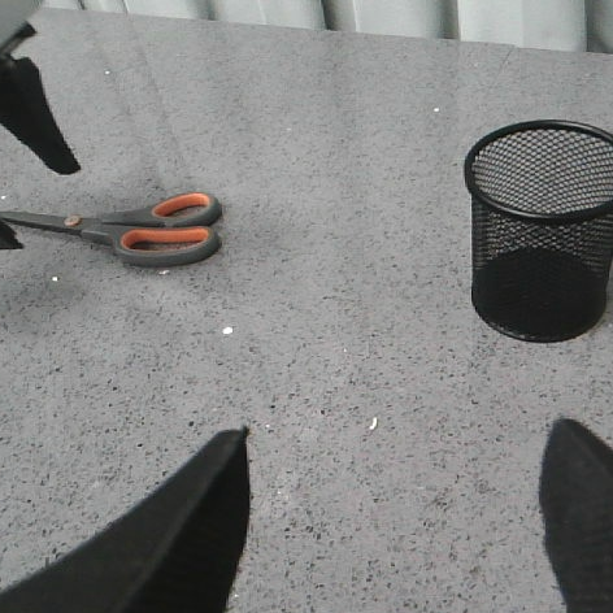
hmm, the scissors at <148, 237>... left of my hand or right?
left
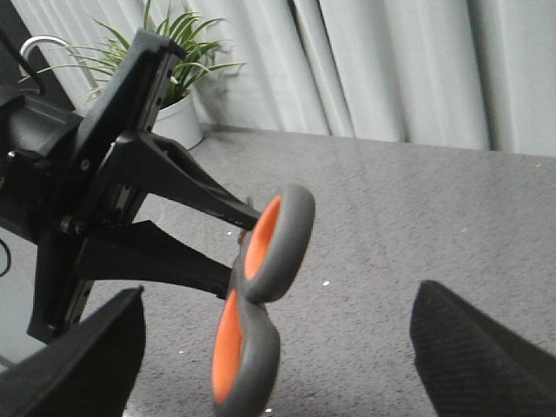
hmm, the scissors at <246, 358>... left of my hand or right?
left
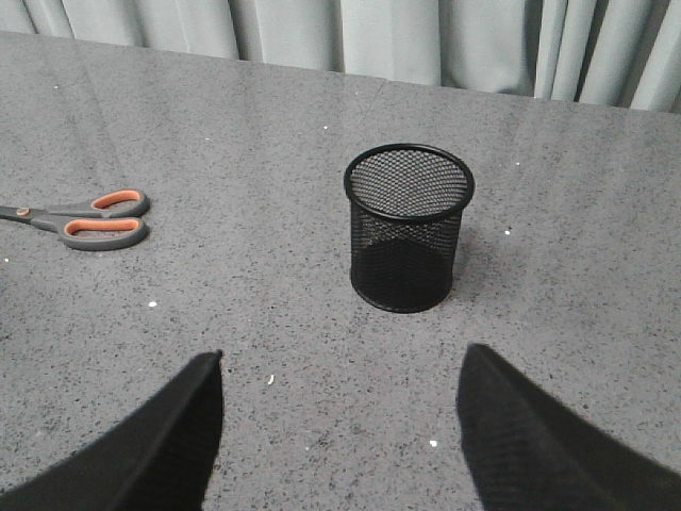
hmm, the scissors at <108, 215>... left of my hand or right?
left
